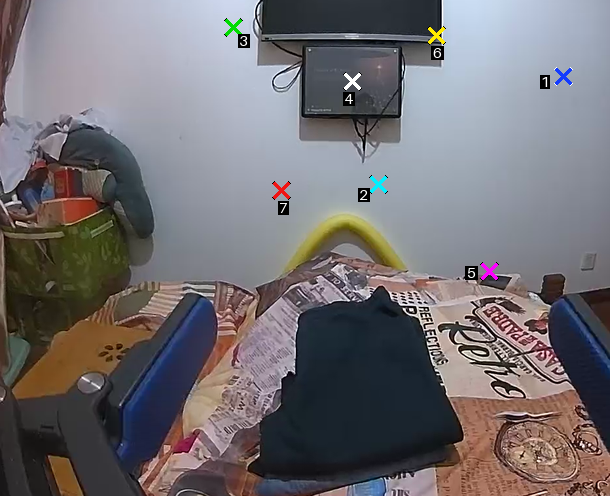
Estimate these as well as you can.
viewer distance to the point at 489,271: 5.7 feet
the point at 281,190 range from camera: 5.6 feet
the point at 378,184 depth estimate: 5.4 feet
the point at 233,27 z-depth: 4.9 feet
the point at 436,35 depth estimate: 4.5 feet
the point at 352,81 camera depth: 4.8 feet
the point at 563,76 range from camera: 4.6 feet
